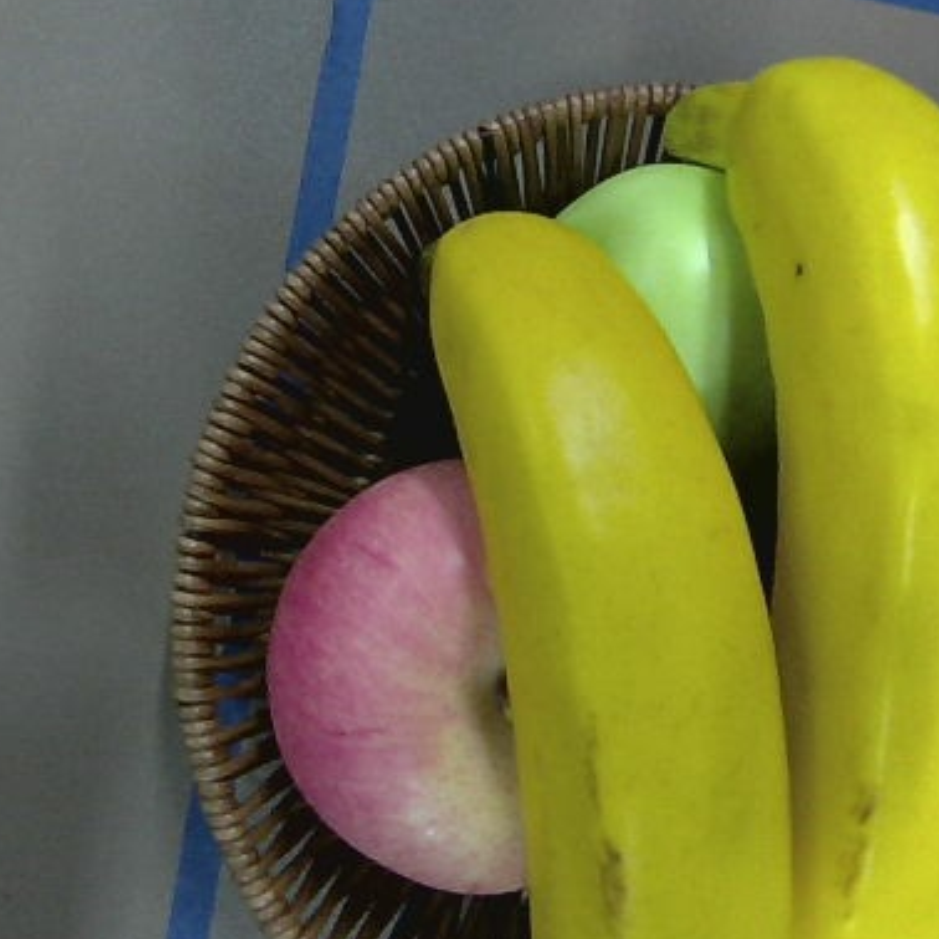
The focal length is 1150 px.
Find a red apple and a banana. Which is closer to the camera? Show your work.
Red apple: pixel (386, 671), depth ≈ 20.4 cm
Banana: pixel (624, 582), depth ≈ 17.2 cm
Comparison: 17.2 < 20.4
Answer: banana
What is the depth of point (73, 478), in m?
0.282
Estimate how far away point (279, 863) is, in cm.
24.2
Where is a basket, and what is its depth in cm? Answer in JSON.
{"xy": [331, 403], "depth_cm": 26.5}
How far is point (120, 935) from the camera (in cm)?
27.5
